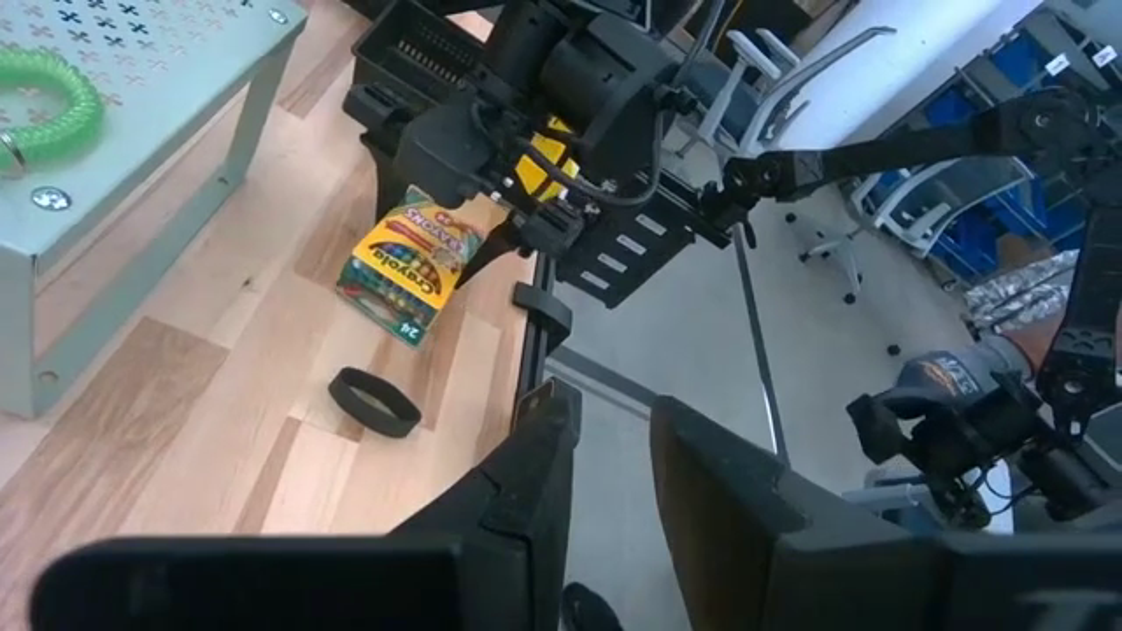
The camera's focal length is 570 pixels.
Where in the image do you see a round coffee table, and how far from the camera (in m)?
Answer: no round coffee table in this image
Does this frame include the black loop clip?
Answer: yep
